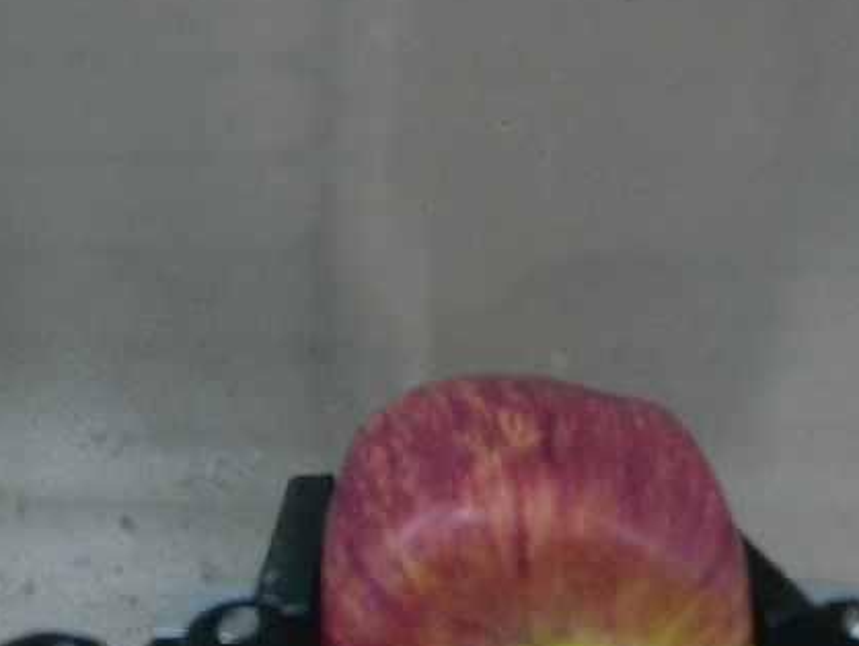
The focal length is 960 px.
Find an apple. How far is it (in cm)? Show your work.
Pixel: (527, 527)
Edges: (325, 525), (732, 525)
Size in pixels = 732 - 325 = 407 px
True size: about 5.6 cm
Distance = focal length * true size / size in pixels = 960 * 5.6 / 407 = 13.2 cm
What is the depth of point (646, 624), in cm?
12.0
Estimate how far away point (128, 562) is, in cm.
20.3
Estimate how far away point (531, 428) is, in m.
0.135
